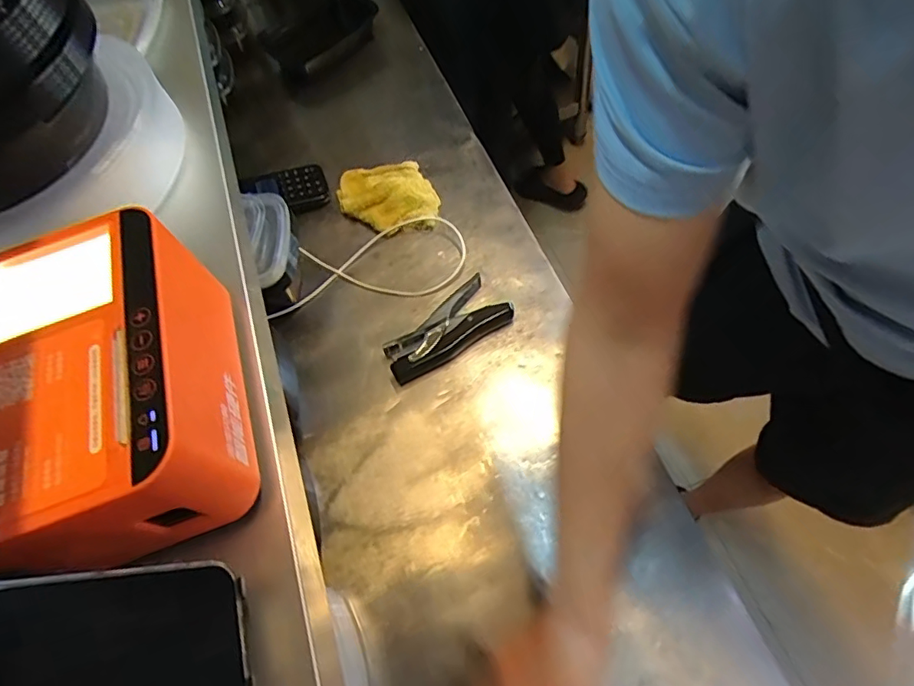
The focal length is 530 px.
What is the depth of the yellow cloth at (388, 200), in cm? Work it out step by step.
Edges: (336, 197), (439, 197)
Physical size ≈ 14.4 cm
Apparent size = 439 − 336 = 103 px
Distance = focal length × physical size ÷ apparent size = 530 × 14.4 ÷ 103 = 74.1 cm
